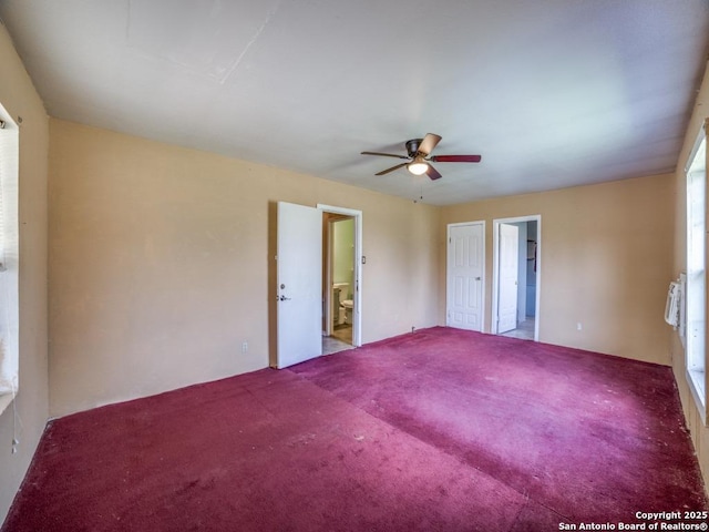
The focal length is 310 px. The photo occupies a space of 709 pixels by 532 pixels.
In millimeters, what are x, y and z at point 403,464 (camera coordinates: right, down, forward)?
(319, 1286, 2033)

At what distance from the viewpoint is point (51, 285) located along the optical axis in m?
2.54

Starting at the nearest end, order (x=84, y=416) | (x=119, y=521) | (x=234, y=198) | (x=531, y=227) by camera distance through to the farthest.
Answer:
1. (x=119, y=521)
2. (x=84, y=416)
3. (x=234, y=198)
4. (x=531, y=227)

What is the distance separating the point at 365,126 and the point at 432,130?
59cm

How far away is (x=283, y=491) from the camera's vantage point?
1.80 m

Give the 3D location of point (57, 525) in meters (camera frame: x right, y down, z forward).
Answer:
(-1.48, 1.29, 1.56)

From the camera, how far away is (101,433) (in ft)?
7.80

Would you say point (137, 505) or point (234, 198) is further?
point (234, 198)

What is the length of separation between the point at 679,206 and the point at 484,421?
305 centimetres

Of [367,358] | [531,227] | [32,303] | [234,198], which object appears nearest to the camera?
[32,303]

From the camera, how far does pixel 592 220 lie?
457 cm

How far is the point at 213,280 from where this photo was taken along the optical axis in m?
3.43

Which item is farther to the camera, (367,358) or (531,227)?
(531,227)

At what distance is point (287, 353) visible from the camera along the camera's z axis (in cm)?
390

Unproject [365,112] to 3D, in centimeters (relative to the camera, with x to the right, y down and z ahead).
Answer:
(8, -120, 246)

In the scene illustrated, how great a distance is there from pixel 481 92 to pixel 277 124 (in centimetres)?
162

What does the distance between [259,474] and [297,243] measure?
2.60 meters

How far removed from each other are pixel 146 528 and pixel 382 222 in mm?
4494

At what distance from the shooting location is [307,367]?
3.89m

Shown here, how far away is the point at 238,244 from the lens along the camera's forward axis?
363 centimetres

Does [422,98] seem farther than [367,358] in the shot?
No

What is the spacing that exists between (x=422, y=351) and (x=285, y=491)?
3.09m

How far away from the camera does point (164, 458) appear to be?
2.11 meters
